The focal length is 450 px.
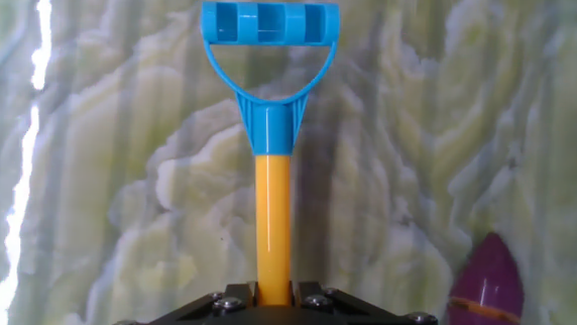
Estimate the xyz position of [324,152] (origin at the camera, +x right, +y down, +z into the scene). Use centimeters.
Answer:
(2.4, -0.6, 30.2)

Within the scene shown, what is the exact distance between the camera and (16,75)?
11.50 inches

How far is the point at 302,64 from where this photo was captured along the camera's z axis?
0.304m

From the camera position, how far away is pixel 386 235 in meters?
0.302

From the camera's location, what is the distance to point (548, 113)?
12.31 inches

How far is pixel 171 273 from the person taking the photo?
0.958 feet

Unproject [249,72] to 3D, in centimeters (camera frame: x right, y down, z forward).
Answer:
(-2.6, -6.0, 30.2)

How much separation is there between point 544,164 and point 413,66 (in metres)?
0.110

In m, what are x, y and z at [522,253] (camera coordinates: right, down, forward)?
(0.155, 0.061, 0.307)

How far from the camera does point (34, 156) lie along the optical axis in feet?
0.953

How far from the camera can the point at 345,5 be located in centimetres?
30.8

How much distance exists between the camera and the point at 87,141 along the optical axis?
0.962 ft

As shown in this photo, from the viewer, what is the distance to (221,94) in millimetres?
300

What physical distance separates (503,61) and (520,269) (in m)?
0.140

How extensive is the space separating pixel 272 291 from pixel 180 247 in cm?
15.2

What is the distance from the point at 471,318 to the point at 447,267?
40 mm

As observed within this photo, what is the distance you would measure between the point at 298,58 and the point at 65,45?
15.2 cm

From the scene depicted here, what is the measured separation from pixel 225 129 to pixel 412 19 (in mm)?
146
